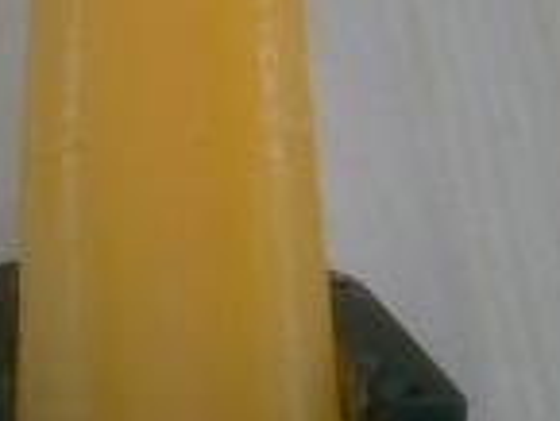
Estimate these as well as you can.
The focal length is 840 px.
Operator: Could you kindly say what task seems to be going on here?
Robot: A gripper seems to be holding or reaching for a long yellow-orange object, but the exact task isn't clear.
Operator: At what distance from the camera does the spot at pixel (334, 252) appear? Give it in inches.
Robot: 8.8 in.
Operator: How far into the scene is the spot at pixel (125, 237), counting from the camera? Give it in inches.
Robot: 3.0 in.
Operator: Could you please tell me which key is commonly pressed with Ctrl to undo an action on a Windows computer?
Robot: The Z key
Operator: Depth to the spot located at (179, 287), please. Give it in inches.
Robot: 3.0 in.
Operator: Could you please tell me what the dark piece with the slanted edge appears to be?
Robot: It appears to be part of the gripper, though the blur makes it hard to be certain.
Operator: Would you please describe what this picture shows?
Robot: A blurry close-up shows a long, smooth yellow-orange object in front of a pale background, with dark parts on either side of its lower end.
